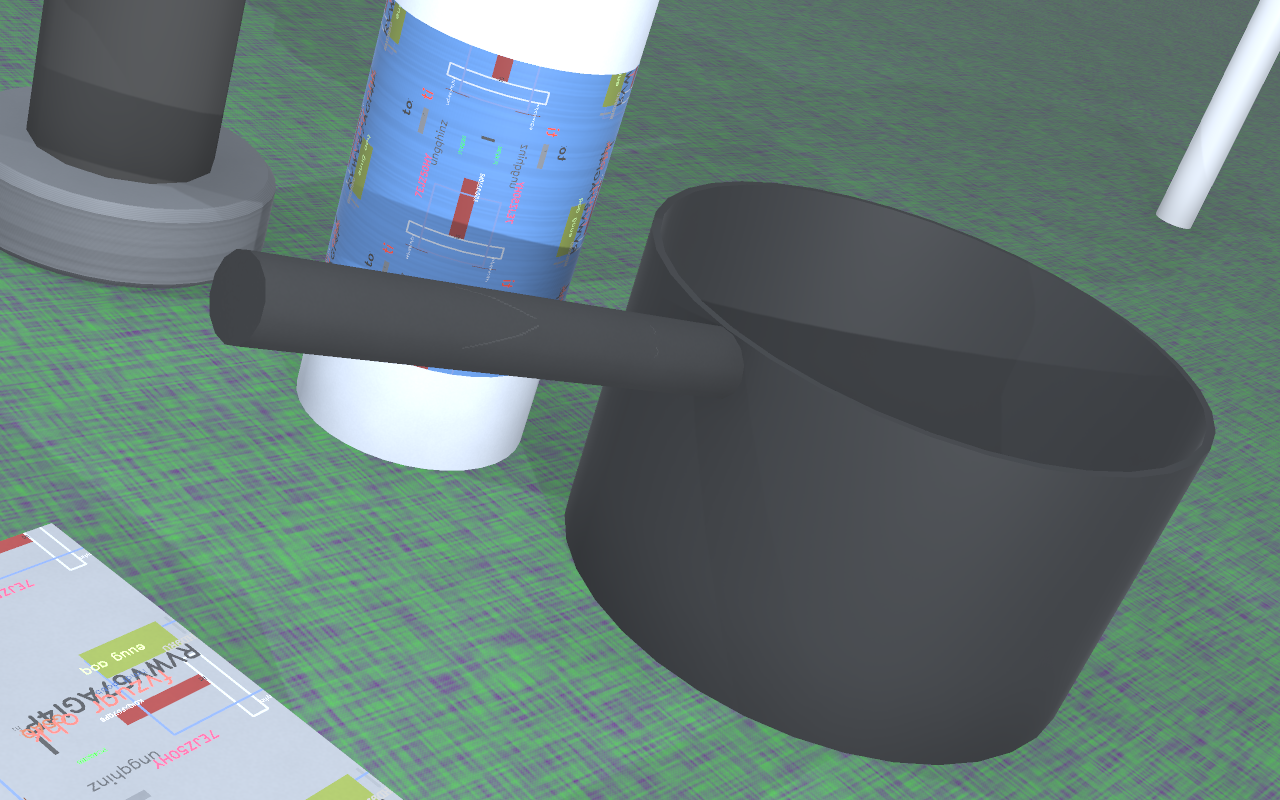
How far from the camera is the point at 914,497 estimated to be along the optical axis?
458mm

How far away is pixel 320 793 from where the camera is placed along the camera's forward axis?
288 mm

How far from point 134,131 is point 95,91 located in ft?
0.067

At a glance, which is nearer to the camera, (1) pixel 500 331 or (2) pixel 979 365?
(1) pixel 500 331

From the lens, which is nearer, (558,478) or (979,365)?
(558,478)

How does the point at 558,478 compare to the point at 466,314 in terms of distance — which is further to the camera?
the point at 558,478

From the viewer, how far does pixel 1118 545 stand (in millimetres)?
487

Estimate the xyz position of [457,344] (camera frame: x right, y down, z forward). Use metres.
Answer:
(-0.045, -0.014, 0.387)

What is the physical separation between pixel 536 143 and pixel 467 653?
0.166 metres

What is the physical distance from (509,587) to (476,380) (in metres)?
0.079

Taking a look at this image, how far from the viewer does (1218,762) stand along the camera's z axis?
565 millimetres

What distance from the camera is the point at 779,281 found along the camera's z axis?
631 millimetres

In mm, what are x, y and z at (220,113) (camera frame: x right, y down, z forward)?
(-170, -116, 644)

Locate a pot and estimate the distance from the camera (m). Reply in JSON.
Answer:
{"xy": [803, 487], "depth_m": 0.468}

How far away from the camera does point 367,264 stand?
0.546m

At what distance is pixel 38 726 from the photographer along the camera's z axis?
0.921 feet

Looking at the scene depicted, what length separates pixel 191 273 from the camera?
0.632 m

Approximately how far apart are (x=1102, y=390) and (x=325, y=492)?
0.290 meters
